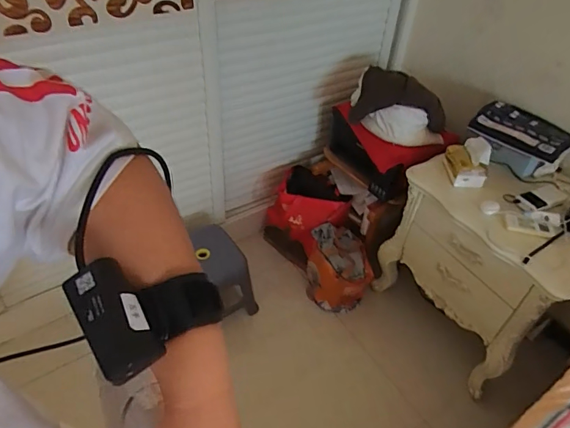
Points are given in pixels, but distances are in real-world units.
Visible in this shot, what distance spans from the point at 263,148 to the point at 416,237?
0.697 meters

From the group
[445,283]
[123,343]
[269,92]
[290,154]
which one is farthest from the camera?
[290,154]

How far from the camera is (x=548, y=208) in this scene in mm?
1271

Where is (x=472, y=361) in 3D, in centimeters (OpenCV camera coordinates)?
(68.6, 53.6, 157.0)

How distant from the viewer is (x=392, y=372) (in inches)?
64.04

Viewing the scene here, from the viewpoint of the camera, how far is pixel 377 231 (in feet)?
5.440

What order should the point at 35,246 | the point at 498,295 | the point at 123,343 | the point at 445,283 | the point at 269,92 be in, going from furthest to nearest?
the point at 269,92 → the point at 445,283 → the point at 498,295 → the point at 35,246 → the point at 123,343

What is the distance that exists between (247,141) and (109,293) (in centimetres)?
148.0

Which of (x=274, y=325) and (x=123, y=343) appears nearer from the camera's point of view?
(x=123, y=343)

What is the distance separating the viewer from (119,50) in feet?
3.792

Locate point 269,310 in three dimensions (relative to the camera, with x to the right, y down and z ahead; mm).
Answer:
(-64, 401, 1805)

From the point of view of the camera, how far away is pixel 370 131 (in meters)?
1.555

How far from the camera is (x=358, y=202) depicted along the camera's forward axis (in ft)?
5.558

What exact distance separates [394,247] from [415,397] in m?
0.537

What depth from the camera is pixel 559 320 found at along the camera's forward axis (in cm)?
152.7

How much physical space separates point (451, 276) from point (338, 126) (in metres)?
0.751

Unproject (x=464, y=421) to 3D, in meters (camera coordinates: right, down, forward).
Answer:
(0.600, 0.691, 1.435)

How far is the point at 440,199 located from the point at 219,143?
80.0 cm

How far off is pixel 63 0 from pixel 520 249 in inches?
50.40

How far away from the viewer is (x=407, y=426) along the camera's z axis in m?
1.434

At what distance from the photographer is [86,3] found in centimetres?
98.5

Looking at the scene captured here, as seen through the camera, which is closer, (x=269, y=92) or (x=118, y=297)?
(x=118, y=297)
